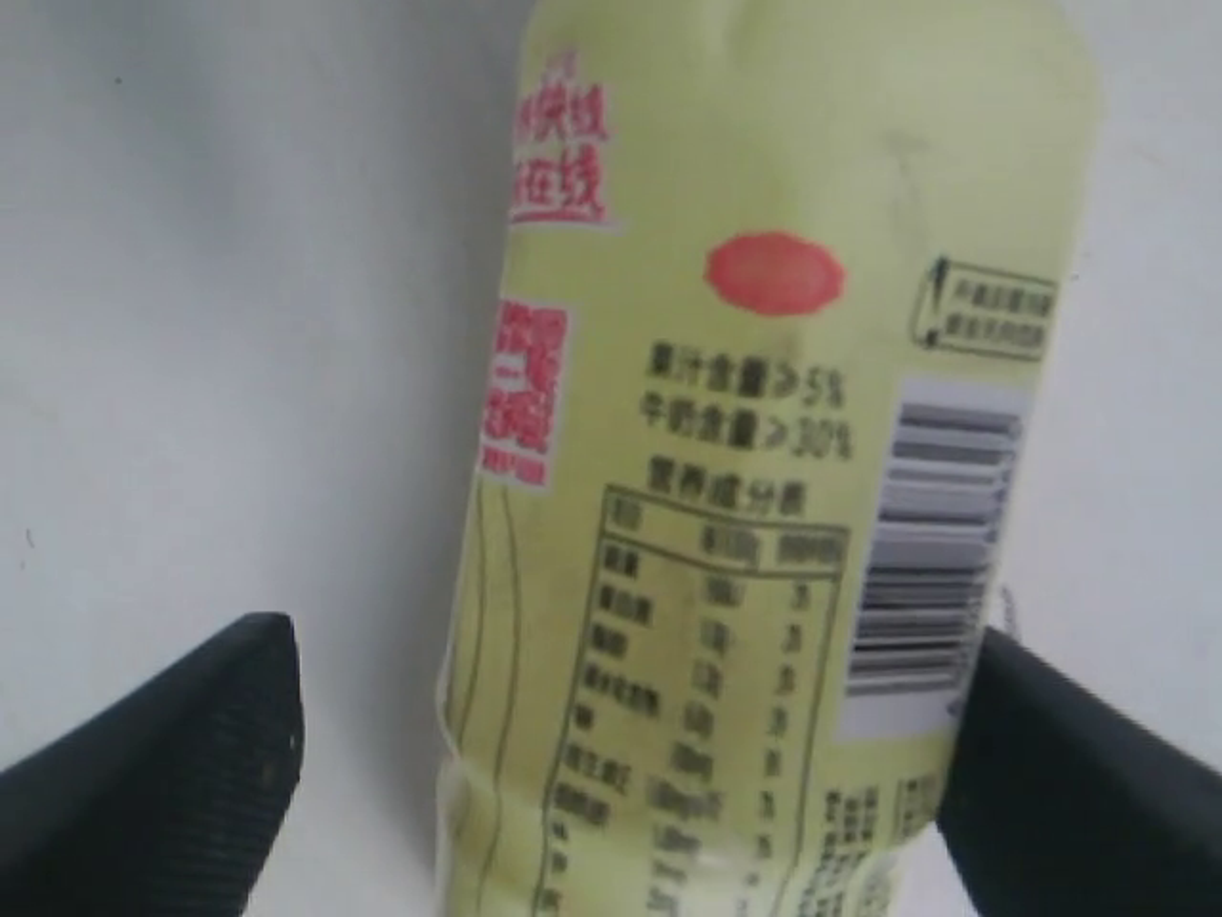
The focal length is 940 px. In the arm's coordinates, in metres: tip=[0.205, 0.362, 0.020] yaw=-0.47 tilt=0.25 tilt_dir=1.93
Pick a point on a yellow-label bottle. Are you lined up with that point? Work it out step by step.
Yellow-label bottle: pixel (764, 478)
Going straight down, the gripper lands at: (604, 673)
Gap right in the image ≈ 0.018 m
Gap up in the image ≈ 0.033 m
Image right, in the arm's axes = (cos(yaw), sin(yaw)) = (cos(-0.47), sin(-0.47)) = (0.892, -0.453)
Image up, in the arm's axes = (-sin(yaw), cos(yaw)) = (0.453, 0.892)
Move = gap right × image right + gap up × image up = 0.018 × (0.892, -0.453) + 0.033 × (0.453, 0.892) = (0.031, 0.021) m
Goal = tip + move = (0.205, 0.362) + (0.031, 0.021) = (0.236, 0.383) m
Length of the move = √(0.031² + 0.021²) = 0.037 m
Lined up (within 0.02 m)? 0.037 ≥ 0.02, so no
